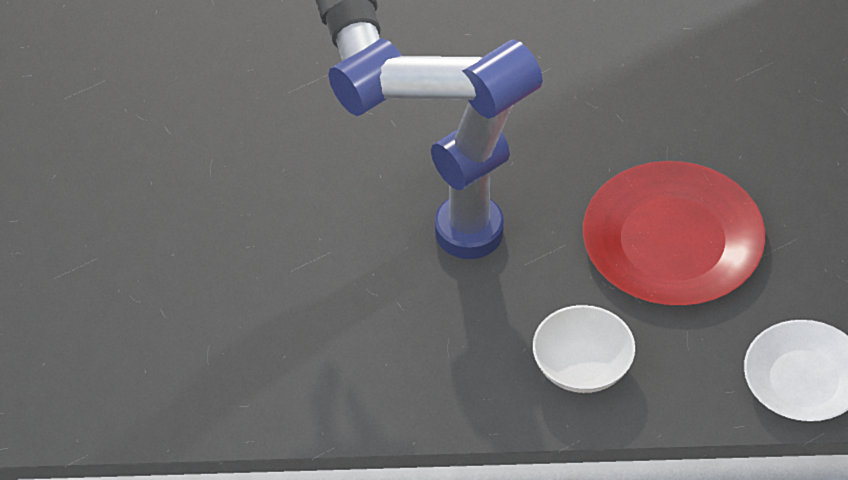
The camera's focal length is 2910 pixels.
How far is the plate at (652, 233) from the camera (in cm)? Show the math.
Physical span ≈ 25.0 cm
Opposite edges: (583, 233), (764, 233)
Span in the image = 764 − 583 = 181 px
Depth = focal length × physical span / span in the image = 2910 × 25.0 / 181 = 401.9 cm
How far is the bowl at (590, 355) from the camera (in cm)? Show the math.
Physical span ≈ 12.6 cm
Opposite edges: (550, 315), (616, 381)
Span in the image = √((616 − 550)² + (381 − 315)²) = 93 px
Depth = focal length × physical span / span in the image = 2910 × 12.6 / 93 = 394.3 cm
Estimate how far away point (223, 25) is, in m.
4.29
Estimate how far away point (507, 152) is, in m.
3.91
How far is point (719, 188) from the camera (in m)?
4.08
